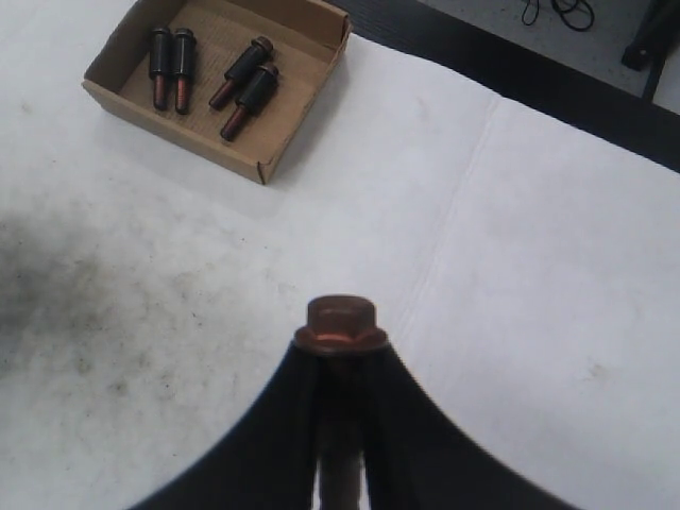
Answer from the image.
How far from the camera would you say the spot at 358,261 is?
15.8 inches.

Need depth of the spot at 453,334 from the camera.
It's roughly 15.2 inches from the lens.

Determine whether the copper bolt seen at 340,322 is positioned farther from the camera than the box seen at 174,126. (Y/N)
N

